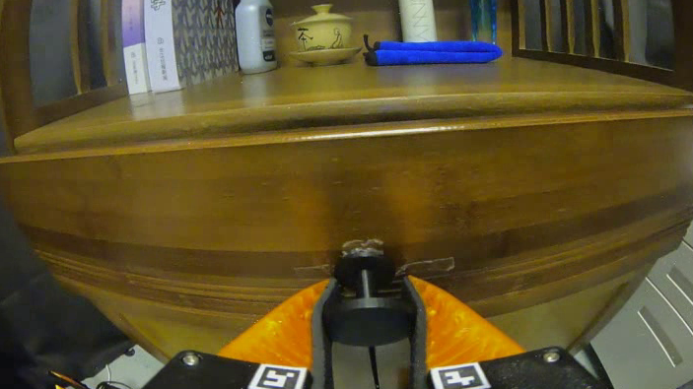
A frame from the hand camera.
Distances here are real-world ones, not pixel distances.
**Based on this photo, what's the distance between the spot at (368, 265) and the spot at (296, 280)?**
4.3 cm

**What is the distance between the camera and the spot at (243, 356)?**
9.2 cm

**Taking 10 cm as the threshold, is the spot at (476, 169) beyond it from the camera?**
yes

**Please compare the spot at (176, 127) and the spot at (296, 280) and say which is nearer to the camera.**
the spot at (176, 127)

**I want to know how far the spot at (118, 210) is from the camera.**
15.4 cm

**Camera distance of the spot at (346, 223)?**
15.2 cm

